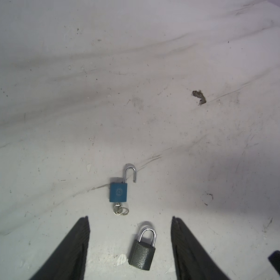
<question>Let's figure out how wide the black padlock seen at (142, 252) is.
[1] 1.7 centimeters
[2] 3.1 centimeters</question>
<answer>2</answer>
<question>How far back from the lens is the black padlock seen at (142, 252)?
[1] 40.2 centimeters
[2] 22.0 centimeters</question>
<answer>2</answer>
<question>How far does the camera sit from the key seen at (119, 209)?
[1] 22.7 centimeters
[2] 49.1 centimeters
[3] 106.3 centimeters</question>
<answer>1</answer>
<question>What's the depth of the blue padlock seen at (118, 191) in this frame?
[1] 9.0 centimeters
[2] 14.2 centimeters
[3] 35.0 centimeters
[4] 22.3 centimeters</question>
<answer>4</answer>
